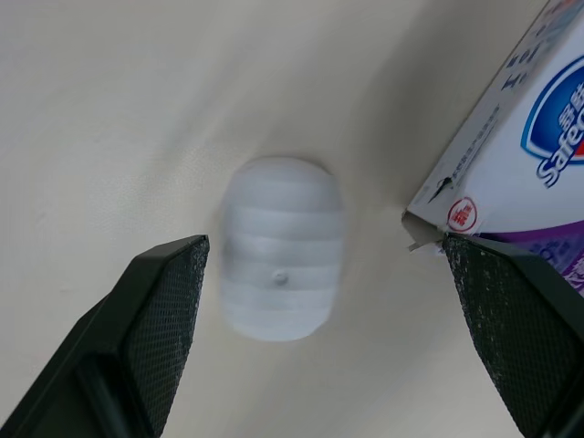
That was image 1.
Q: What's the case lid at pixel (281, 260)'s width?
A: 43 millimeters
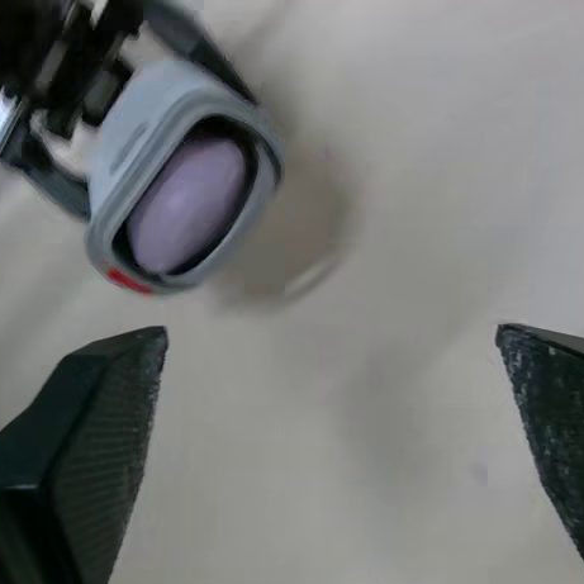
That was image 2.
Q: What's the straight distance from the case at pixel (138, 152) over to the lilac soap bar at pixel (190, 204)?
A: 21 millimeters
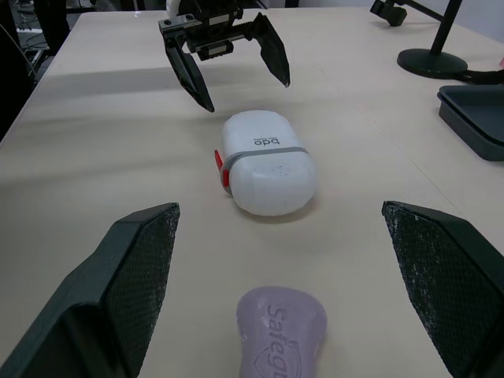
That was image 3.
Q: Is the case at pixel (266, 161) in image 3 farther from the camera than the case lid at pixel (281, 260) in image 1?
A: yep
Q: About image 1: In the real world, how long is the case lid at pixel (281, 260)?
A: 65 millimeters
